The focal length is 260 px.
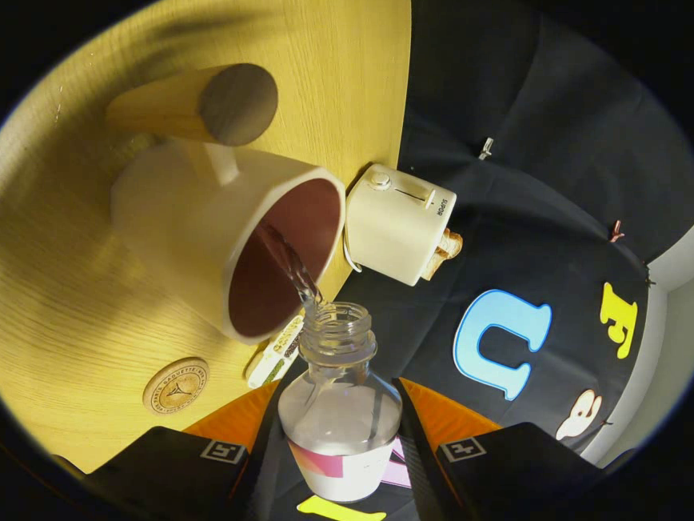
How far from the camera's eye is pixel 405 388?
121 millimetres

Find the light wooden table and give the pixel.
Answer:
[67,310]

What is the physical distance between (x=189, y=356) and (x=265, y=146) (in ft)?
0.740

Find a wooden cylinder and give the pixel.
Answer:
(202, 106)

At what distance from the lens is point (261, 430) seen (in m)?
0.081

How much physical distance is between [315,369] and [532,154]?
107.3 centimetres

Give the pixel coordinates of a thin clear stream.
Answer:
[290,270]

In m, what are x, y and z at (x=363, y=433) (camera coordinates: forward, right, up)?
(0.087, 0.007, -0.083)

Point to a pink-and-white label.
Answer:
[346, 469]

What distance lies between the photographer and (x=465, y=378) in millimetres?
546

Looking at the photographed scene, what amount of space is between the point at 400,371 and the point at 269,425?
0.556 metres

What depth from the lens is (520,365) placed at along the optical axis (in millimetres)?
544

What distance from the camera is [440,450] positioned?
62 millimetres

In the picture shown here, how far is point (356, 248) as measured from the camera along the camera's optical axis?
0.483 m

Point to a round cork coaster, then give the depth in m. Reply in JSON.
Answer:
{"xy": [177, 386], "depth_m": 0.183}

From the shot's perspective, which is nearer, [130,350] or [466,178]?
[130,350]

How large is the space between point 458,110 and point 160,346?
108.4 centimetres

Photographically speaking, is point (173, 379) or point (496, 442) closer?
point (496, 442)

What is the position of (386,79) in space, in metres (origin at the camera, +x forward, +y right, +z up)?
(0.301, 0.060, 0.315)

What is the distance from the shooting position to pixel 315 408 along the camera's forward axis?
9.5 centimetres

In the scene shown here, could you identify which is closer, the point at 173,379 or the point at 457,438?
the point at 457,438

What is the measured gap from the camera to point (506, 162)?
809mm
